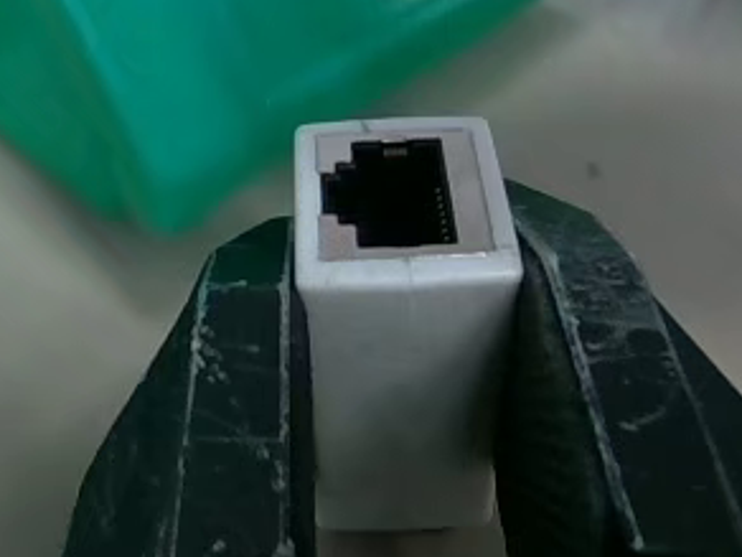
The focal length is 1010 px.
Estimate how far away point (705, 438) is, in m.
0.062
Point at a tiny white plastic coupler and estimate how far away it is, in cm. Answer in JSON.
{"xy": [402, 309], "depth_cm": 7.7}
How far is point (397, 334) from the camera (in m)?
0.079
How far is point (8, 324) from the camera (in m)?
0.111
